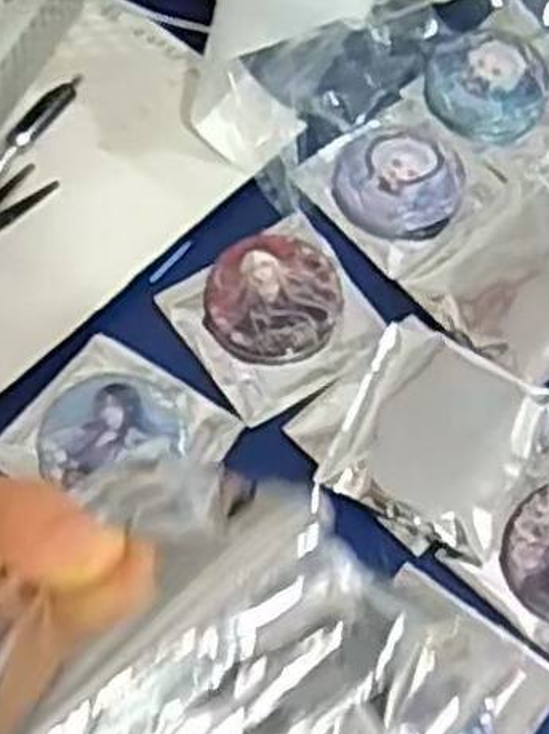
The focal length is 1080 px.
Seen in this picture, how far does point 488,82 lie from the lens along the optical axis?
66.4 centimetres

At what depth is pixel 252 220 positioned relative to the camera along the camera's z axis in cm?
61.8

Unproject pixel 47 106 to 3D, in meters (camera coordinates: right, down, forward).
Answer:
(-0.131, -0.149, 0.654)

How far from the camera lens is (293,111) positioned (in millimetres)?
637

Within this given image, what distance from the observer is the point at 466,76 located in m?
0.67

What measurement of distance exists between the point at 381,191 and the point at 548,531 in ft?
0.71

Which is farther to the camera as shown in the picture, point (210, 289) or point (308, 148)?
point (308, 148)

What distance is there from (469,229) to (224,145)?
0.485 feet

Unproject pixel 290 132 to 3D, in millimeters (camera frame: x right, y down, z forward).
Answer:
(10, -133, 637)

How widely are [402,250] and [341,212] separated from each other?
41mm

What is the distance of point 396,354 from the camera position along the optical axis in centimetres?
55.8

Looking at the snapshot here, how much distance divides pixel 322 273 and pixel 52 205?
0.524ft

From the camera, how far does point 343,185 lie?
619mm

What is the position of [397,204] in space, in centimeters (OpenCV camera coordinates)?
(7.0, -9.0, 61.9)

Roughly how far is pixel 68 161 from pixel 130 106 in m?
0.05

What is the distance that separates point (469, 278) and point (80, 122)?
244 millimetres

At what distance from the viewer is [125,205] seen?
620 millimetres

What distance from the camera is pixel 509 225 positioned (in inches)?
23.26

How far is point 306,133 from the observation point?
643 mm
